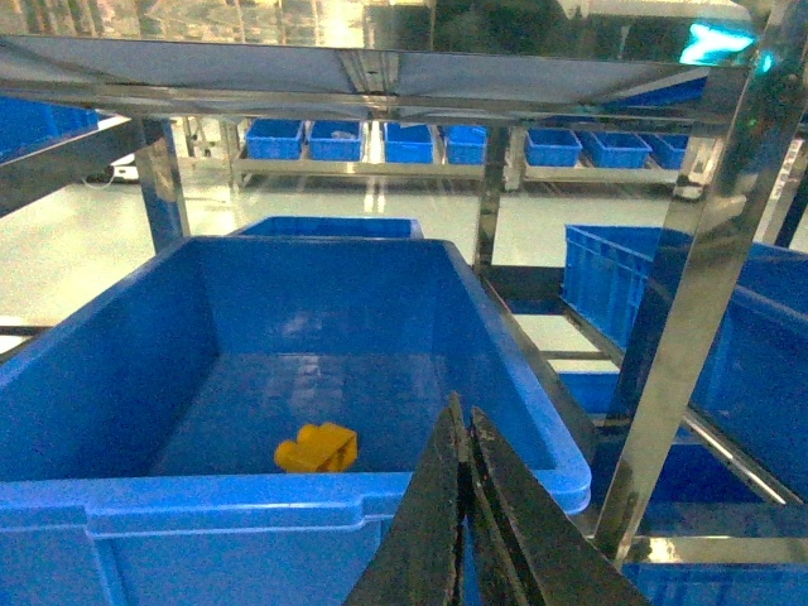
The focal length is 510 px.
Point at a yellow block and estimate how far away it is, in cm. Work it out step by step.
Pixel: (326, 447)
Edges: (278, 446), (356, 446)
Apparent size = 356 − 278 = 78 px
True size ≈ 7.6 cm
Distance = focal length × true size ÷ apparent size = 510 × 7.6 ÷ 78 = 49.7 cm
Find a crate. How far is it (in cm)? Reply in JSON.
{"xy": [160, 455], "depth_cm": 52.6}
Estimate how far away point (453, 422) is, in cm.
9.4
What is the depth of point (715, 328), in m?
0.34
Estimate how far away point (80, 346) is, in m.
0.40
